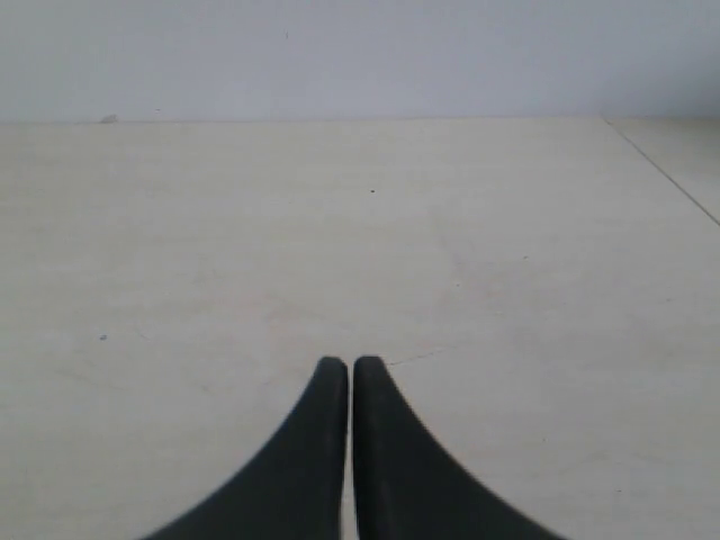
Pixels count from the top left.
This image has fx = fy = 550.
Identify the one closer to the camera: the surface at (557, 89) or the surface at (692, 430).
The surface at (692, 430)
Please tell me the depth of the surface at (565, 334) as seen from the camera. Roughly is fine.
0.36 m
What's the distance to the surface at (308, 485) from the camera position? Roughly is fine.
0.07 m
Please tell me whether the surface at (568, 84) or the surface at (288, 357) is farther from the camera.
The surface at (568, 84)
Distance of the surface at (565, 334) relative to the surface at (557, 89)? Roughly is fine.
0.40 m
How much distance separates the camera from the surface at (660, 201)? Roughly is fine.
0.51 m
